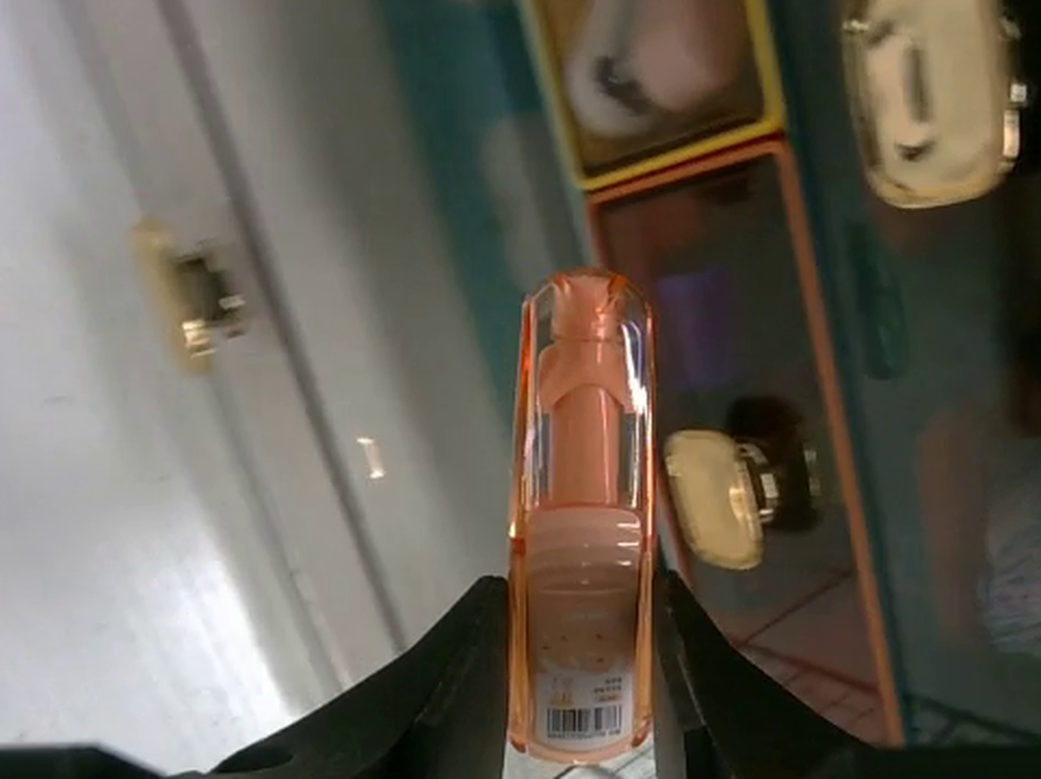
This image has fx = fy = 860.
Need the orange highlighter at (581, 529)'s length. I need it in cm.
7.7 cm
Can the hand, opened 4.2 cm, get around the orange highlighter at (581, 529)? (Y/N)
Y
